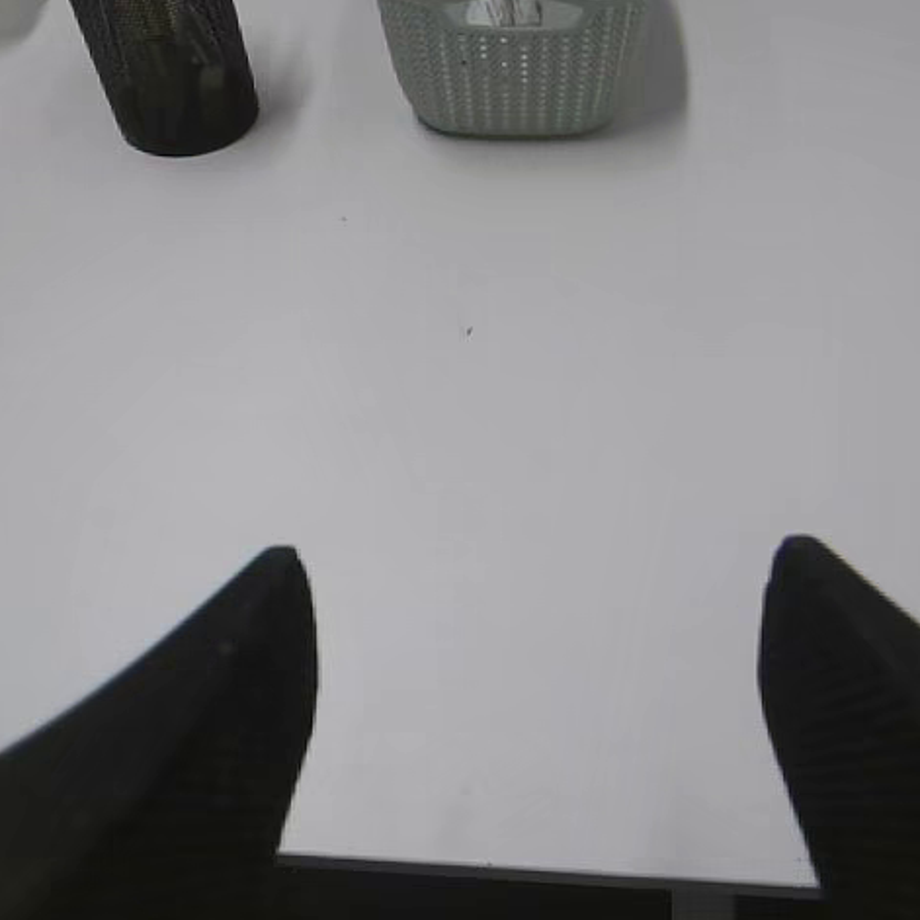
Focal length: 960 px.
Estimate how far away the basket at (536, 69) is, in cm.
50.8
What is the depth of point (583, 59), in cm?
49.6
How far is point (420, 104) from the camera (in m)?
0.528
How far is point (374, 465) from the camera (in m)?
0.404
